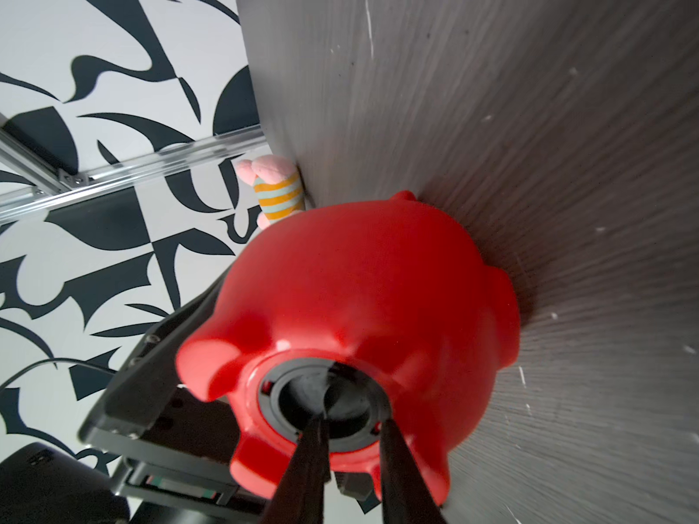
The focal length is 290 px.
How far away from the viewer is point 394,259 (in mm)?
86

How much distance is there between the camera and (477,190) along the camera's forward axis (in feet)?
0.381

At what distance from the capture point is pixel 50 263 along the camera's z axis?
570 millimetres

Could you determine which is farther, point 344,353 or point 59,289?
point 59,289

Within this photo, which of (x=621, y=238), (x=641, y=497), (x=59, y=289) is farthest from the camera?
(x=59, y=289)

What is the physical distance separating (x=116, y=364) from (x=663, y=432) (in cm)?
71.6

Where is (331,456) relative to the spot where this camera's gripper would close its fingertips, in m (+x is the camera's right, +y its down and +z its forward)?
(-0.012, 0.009, 0.003)

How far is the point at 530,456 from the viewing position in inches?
6.00

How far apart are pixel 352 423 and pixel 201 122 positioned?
66.5cm

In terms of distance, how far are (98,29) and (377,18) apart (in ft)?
1.623

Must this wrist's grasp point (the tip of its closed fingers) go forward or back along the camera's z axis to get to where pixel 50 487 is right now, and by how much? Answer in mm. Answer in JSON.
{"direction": "forward", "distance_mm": 62}

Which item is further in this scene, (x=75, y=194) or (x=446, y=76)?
(x=75, y=194)

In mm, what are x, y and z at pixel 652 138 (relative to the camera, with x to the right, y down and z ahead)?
(65, -25, 60)

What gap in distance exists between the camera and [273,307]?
8.4 cm

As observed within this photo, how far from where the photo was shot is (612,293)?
0.080m

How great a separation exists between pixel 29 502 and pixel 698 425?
0.865 ft

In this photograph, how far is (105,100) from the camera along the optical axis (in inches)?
19.99

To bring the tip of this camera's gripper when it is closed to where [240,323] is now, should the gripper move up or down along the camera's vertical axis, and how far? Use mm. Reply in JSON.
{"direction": "up", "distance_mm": 35}

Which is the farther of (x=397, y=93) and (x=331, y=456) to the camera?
(x=397, y=93)

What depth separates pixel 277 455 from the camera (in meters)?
0.099

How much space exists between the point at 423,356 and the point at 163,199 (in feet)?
2.244

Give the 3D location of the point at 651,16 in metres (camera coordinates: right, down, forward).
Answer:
(0.059, -0.044, 0.054)

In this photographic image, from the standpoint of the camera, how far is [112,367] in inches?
22.03

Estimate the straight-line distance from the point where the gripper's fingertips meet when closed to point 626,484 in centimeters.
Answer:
9.6

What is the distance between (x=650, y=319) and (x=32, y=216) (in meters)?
0.837

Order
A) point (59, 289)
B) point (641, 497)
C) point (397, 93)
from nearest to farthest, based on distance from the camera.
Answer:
point (641, 497) < point (397, 93) < point (59, 289)

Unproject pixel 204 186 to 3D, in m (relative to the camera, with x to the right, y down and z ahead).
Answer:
(-0.303, -0.147, 0.637)
